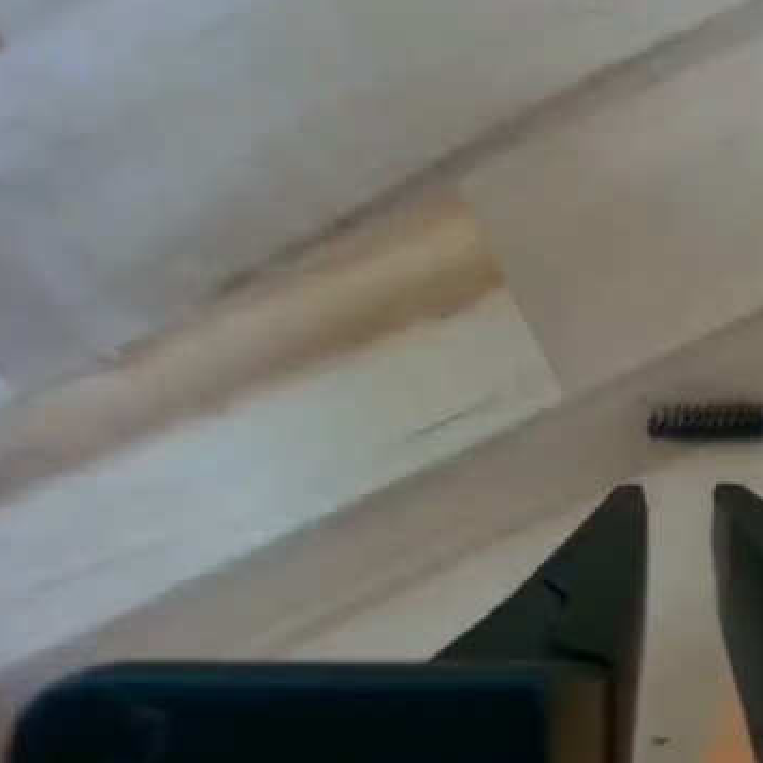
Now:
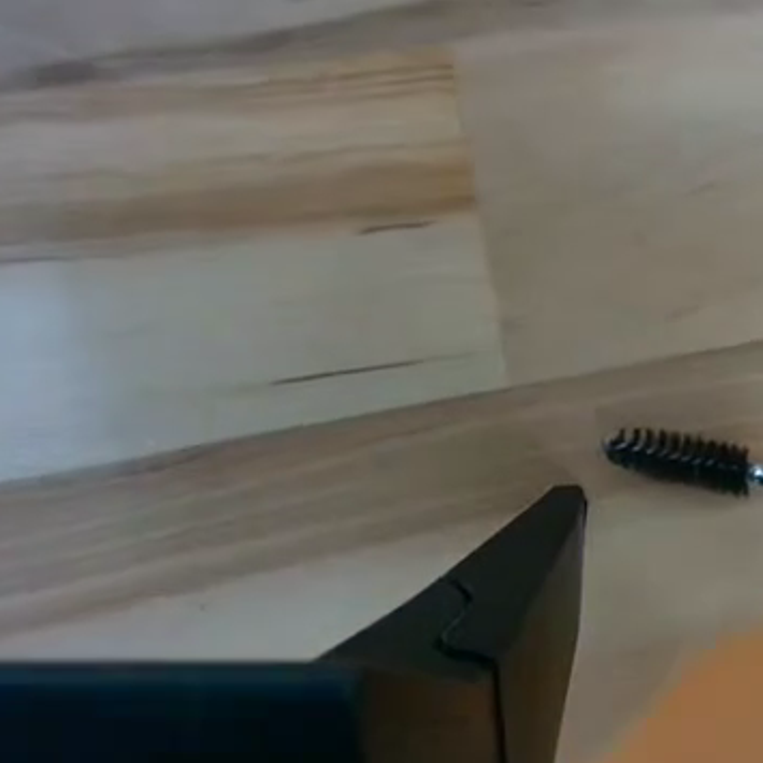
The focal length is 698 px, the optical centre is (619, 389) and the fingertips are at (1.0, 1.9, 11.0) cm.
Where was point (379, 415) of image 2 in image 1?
[485, 442]
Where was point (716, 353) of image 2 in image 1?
[715, 334]
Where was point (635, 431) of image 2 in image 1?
[664, 411]
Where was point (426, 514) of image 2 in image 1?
[538, 507]
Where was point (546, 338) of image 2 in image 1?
[585, 355]
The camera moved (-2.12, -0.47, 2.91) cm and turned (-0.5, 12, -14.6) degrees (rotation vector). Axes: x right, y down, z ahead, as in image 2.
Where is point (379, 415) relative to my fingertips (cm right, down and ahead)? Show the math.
Same point in image 1: (485, 442)
Lens distortion: small
Without the rotation = (485, 442) rotated by (0.5, -12, 14.6) degrees = (317, 382)
Parallax in x = 317 - 379 = -62 px
Pixels from centre = 317 - 619 = -302 px
Depth = (focal length × move right - pixels from centre × move ahead) / parallax = (698 × (-2.12) - (-302) × 2.91) / (-62) = (-1479.76 - (-878.82)) / (-62) = -600.94 / (-62) = 9.7 cm
Right of the camera = (x - centre x) × depth / focal length = (379 - 619) × 9.7 / 698 = -3.3 cm
Down from the camera = (y - centre y) × depth / focal length = (415 - 389) × 9.7 / 698 = 0.4 cm
From the fingertips = (right, down, depth) - fingertips = (-3.3, 0.4, 9.7) - (1.0, 1.9, 11.0) = (-4.3, -1.5, -1.3) cm
Between the fingers? no
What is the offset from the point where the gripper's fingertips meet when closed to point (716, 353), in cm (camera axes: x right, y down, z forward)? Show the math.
Same point in image 1: (715, 334)
Lens distortion: small
Without the rotation = (715, 334) rotated by (0.5, -12, 14.6) degrees = (581, 336)
Parallax in x = 581 - 716 = -135 px
Pixels from centre = 581 - 619 = -38 px
Depth = (focal length × move right - pixels from centre × move ahead) / parallax = (698 × (-2.12) - (-38) × 2.91) / (-135) = (-1479.76 - (-110.58)) / (-135) = -1369.18 / (-135) = 10.1 cm
Right of the camera = (x - centre x) × depth / focal length = (716 - 619) × 10.1 / 698 = 1.4 cm
Down from the camera = (y - centre y) × depth / focal length = (353 - 389) × 10.1 / 698 = -0.5 cm
From the fingertips = (right, down, depth) - fingertips = (1.4, -0.5, 10.1) - (1.0, 1.9, 11.0) = (0.4, -2.4, -0.9) cm
Between the fingers? no
